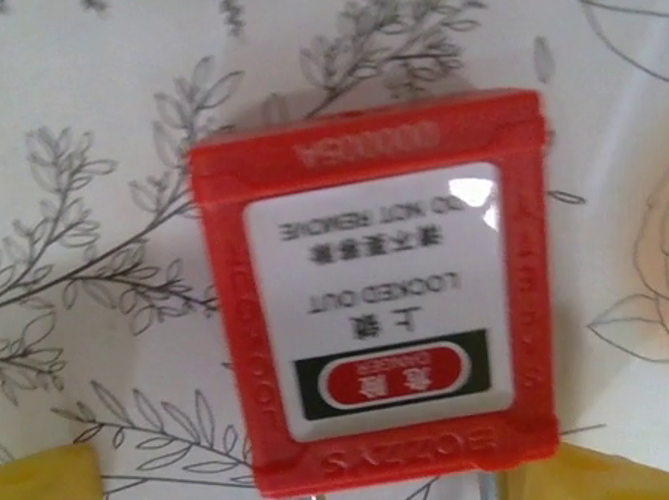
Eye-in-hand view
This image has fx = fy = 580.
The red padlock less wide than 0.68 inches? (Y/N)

N

